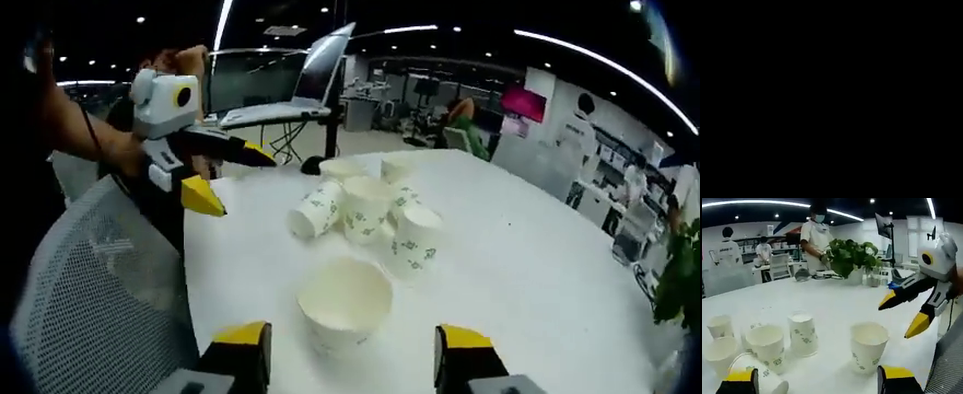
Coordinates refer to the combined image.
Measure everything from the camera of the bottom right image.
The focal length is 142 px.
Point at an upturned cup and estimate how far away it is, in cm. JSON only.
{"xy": [802, 335], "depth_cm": 29.1}
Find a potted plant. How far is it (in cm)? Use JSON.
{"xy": [850, 256], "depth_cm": 78.7}
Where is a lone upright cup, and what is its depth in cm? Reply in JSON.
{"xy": [868, 346], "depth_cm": 20.8}
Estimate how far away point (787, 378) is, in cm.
24.4
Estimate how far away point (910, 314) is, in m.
0.46
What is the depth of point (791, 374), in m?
0.26
